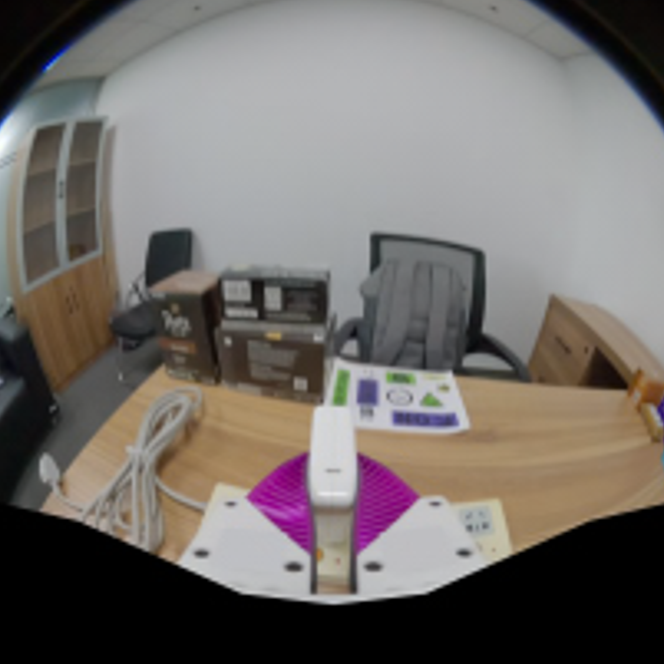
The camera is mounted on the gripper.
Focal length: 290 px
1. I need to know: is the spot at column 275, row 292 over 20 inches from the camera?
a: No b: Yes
a
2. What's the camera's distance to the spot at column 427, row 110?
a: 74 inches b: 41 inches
b
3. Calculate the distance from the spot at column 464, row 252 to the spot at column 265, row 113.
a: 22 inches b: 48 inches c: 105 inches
b
